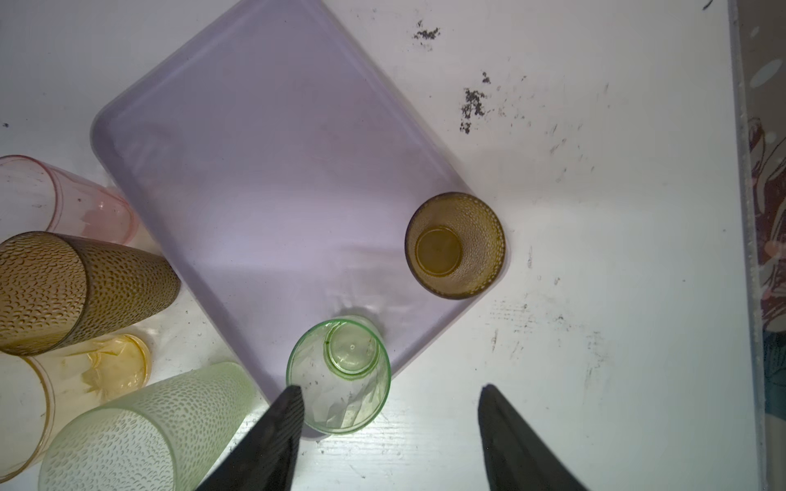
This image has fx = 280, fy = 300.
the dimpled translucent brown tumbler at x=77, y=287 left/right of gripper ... Left
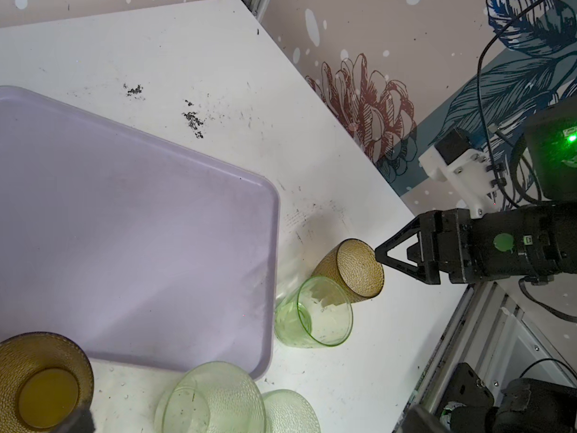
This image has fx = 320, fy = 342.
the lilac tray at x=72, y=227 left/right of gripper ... Left
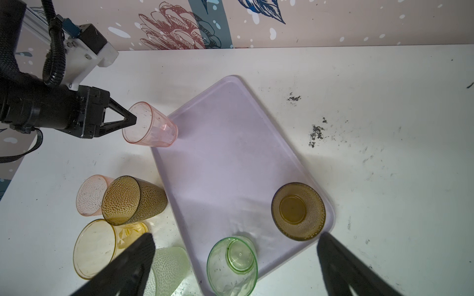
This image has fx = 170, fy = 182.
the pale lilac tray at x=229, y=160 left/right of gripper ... Left
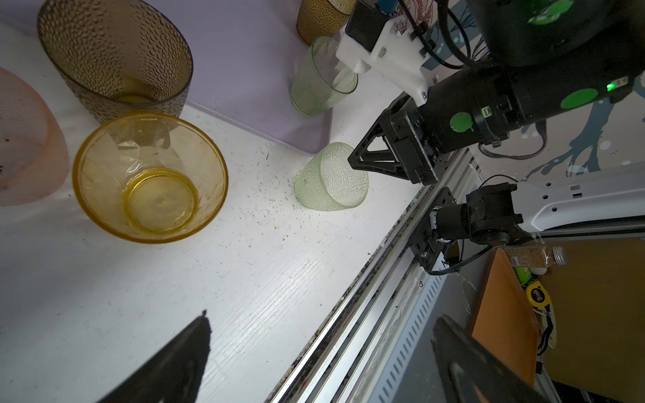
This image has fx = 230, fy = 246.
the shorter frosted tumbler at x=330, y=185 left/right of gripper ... Right
